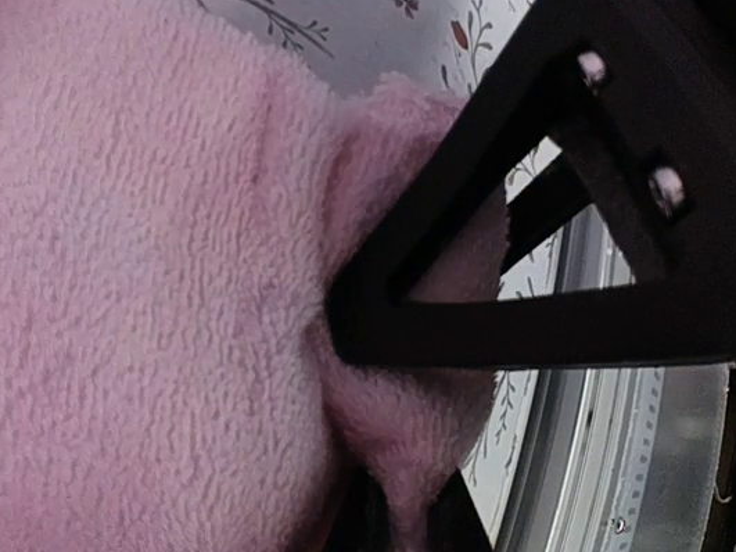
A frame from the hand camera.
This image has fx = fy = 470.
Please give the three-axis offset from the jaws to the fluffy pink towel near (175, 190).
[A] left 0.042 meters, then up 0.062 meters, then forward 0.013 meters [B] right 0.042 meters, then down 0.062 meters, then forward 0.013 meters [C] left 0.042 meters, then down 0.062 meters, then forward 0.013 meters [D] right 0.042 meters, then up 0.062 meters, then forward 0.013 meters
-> A
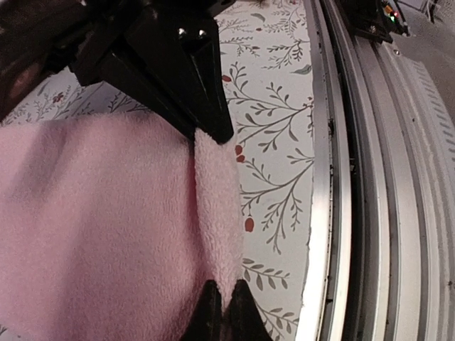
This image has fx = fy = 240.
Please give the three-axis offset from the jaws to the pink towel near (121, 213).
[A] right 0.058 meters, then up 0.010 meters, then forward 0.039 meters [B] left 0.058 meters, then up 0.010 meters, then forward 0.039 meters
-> B
